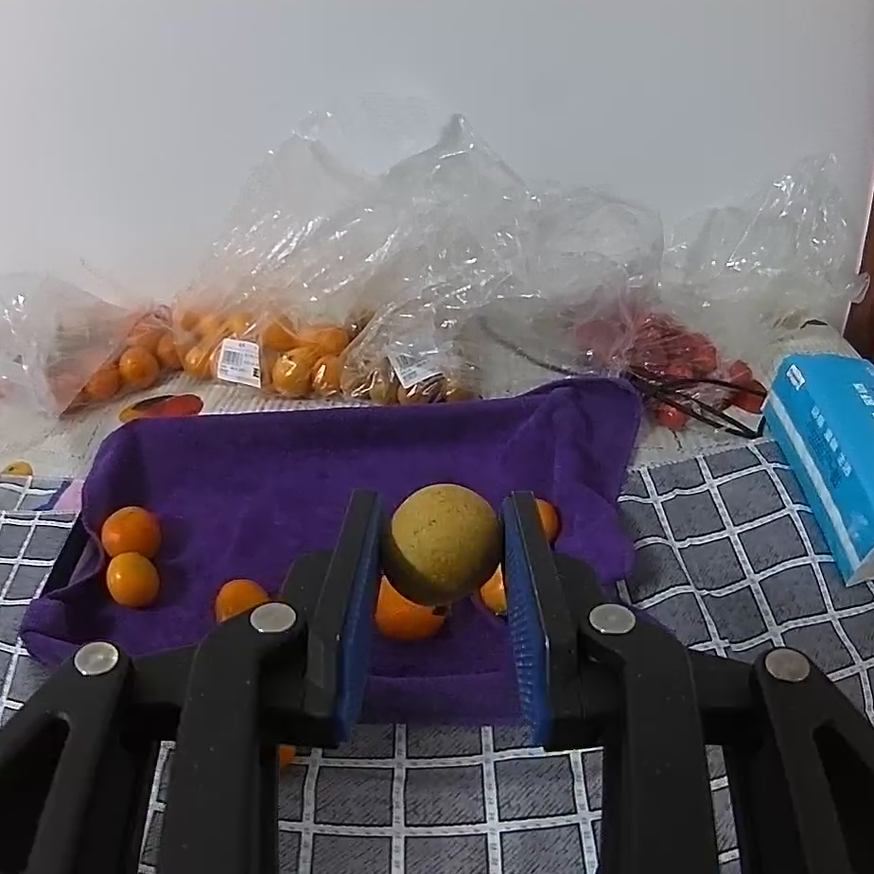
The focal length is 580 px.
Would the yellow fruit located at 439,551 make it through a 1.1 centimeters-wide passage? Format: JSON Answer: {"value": false}
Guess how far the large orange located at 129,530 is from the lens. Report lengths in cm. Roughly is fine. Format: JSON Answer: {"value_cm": 32}
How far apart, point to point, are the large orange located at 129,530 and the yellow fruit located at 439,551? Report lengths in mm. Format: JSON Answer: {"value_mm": 304}
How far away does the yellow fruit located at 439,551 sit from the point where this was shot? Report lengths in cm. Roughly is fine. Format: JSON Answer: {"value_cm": 11}
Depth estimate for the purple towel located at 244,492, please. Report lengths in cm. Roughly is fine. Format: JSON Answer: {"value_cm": 39}
